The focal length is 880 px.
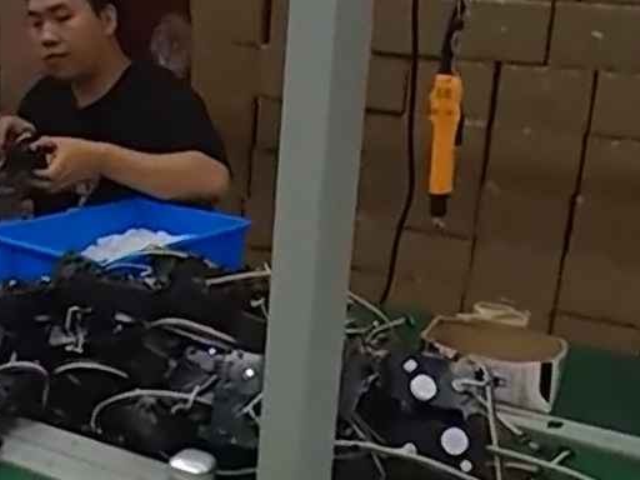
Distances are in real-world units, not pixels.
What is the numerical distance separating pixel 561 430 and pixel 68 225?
0.938 metres

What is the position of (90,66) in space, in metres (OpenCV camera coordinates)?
(-0.475, -0.359, 1.805)

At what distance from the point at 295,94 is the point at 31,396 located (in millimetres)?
508

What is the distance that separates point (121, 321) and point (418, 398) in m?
0.332

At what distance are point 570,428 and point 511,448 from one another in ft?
0.245

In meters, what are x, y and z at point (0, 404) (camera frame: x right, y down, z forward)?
(-0.330, 0.170, 0.897)

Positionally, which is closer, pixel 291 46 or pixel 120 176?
pixel 291 46

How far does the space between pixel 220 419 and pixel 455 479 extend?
0.814 feet

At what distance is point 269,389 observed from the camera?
75.5 cm

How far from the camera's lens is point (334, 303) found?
74.6cm

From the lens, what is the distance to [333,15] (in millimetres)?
650

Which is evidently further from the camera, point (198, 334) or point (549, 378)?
point (549, 378)

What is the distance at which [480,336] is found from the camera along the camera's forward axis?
1203 millimetres

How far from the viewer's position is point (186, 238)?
1565 millimetres

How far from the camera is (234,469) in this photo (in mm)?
876

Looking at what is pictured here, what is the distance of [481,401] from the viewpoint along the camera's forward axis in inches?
39.12

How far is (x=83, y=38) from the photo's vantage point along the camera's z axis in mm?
1729

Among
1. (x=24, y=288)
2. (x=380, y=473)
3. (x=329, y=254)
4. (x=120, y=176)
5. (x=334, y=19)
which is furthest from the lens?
(x=120, y=176)

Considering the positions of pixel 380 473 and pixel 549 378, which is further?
pixel 549 378

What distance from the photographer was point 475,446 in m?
0.912

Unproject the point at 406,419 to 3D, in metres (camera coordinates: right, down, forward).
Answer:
(0.090, 0.186, 0.918)

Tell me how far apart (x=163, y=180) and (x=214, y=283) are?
2.556 ft

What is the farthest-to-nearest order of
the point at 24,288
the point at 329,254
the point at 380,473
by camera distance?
the point at 24,288, the point at 380,473, the point at 329,254
